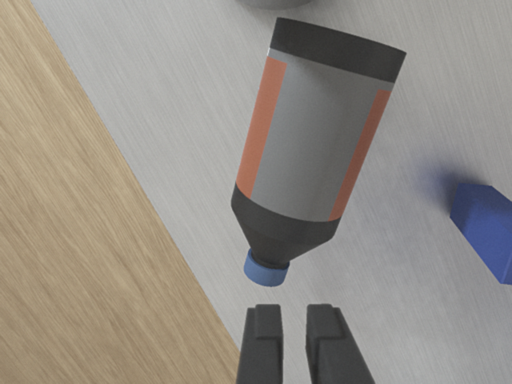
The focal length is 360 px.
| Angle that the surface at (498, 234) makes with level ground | 90° |
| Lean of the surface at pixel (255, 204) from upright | 61° |
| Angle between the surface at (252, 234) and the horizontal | 45° |
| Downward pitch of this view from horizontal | 67° |
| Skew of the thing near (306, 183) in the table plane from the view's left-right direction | 75° |
